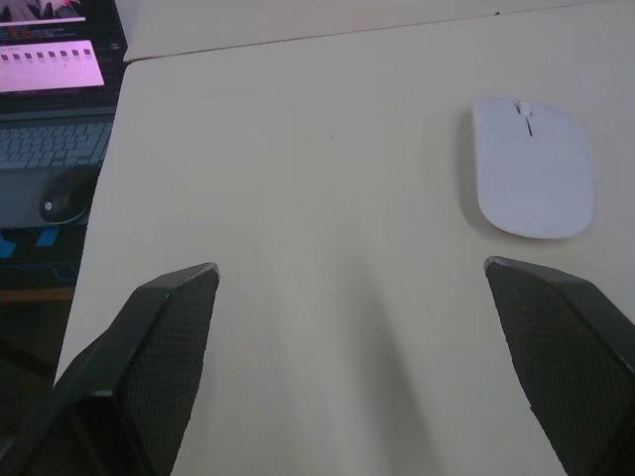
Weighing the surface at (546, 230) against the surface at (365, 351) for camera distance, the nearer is the surface at (365, 351).
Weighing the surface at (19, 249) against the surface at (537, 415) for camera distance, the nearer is the surface at (537, 415).
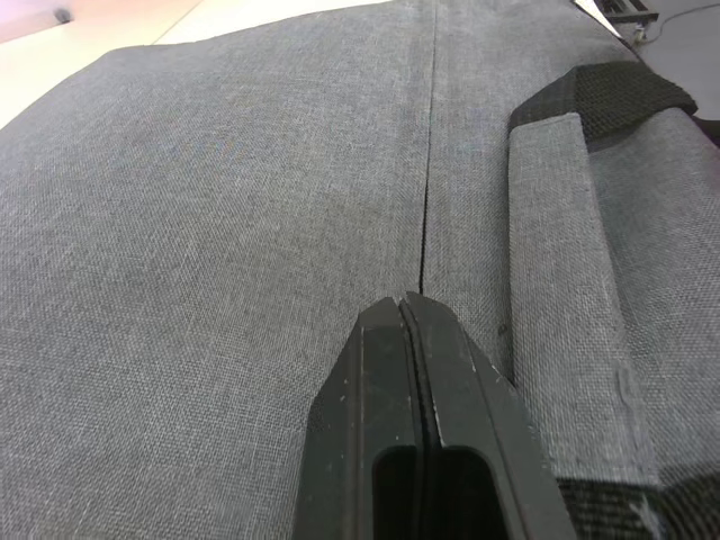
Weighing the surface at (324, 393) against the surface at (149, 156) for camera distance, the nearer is the surface at (324, 393).
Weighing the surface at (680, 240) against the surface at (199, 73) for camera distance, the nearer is the surface at (680, 240).
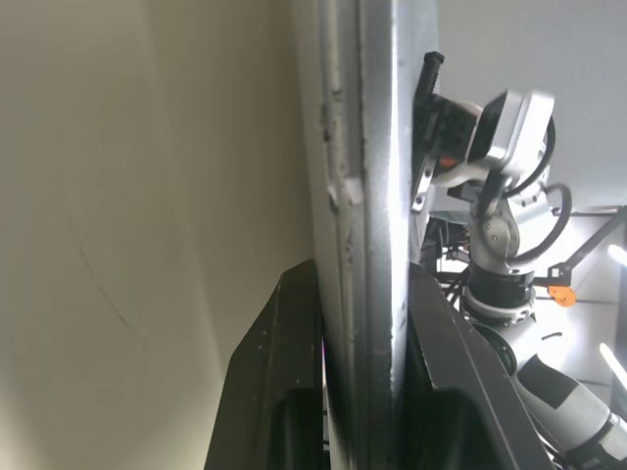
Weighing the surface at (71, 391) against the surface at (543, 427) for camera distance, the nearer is the surface at (71, 391).
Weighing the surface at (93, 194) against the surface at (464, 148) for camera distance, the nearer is the surface at (93, 194).
